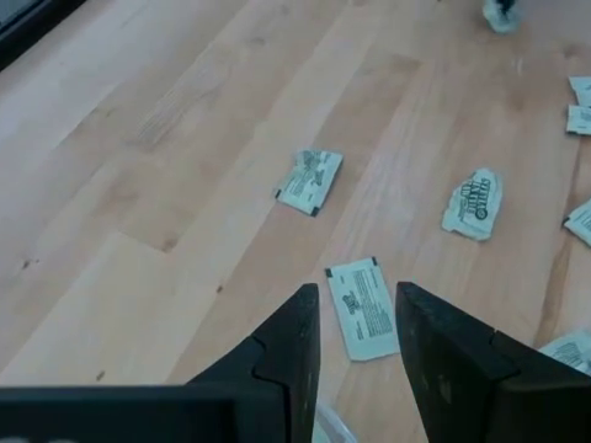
Question: Tell me how far into the scene point 378,160 sits, measured from the camera. (in inches) Return JSON.
Answer: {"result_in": 11.8}

Question: how far point 464,124 from point 394,276
(in inches) Return JSON.
Answer: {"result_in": 5.6}

Question: What's the depth to point 250,329 in inches? Return JSON.
Answer: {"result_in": 9.7}

